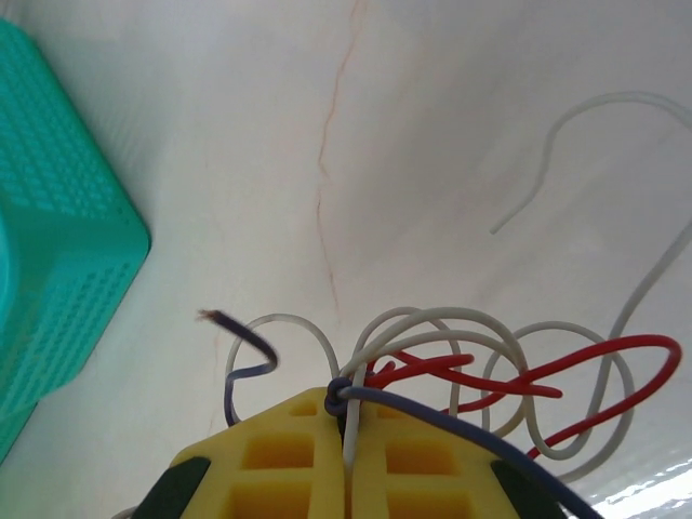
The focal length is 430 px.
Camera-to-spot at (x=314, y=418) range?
76 millimetres.
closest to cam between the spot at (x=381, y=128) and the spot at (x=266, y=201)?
The spot at (x=381, y=128).
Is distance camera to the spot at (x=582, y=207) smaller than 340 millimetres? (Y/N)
Y.
